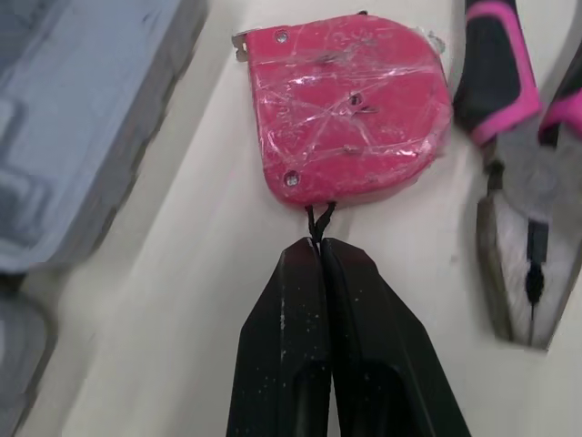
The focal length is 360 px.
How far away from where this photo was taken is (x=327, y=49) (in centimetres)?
11.0

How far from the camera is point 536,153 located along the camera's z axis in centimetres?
10.3

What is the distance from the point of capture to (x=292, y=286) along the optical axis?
0.072m

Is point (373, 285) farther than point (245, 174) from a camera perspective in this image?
No

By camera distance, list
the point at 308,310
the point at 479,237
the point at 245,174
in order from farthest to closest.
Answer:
the point at 245,174 > the point at 479,237 > the point at 308,310

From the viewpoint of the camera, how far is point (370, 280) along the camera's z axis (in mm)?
74

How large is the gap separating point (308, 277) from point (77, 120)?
108mm

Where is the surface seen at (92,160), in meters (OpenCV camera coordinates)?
(-0.059, -0.018, 0.105)

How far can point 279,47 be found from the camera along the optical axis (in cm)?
11.2

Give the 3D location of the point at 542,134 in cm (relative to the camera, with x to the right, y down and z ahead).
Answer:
(7.9, -2.7, 11.0)

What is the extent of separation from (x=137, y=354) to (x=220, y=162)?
2.74 inches

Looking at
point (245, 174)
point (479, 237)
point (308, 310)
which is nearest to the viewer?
point (308, 310)

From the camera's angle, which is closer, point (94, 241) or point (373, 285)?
point (373, 285)

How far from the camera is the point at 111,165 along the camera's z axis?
109 mm

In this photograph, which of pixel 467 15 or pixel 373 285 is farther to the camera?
pixel 467 15

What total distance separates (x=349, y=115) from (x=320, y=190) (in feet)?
0.080

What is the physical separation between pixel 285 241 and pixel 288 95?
46 millimetres

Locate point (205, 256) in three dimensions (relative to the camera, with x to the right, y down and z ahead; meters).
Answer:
(-0.028, 0.012, 0.120)

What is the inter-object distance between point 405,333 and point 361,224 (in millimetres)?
56

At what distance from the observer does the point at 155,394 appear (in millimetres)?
112

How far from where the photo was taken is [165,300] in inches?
4.64

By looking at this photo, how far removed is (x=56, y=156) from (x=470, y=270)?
145 mm

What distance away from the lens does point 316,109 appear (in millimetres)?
105
